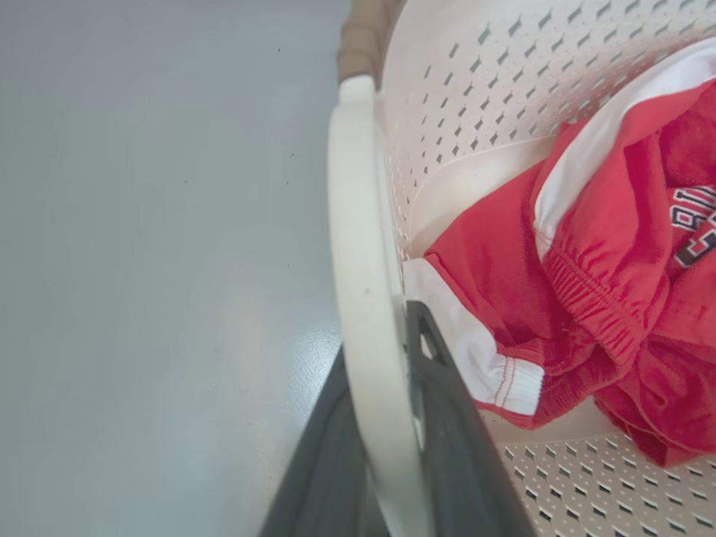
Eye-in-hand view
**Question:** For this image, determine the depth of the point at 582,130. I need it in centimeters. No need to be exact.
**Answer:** 16 cm from the camera.

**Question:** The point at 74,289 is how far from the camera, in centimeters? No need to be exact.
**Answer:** The depth is 24 cm.

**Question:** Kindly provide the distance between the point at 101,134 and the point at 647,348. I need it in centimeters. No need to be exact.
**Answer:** I get 33 cm.

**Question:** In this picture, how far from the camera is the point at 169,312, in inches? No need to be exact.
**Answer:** Close to 9 in.

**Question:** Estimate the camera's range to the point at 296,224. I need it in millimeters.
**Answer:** About 234 mm from the camera.

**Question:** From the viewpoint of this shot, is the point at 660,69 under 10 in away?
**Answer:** Yes

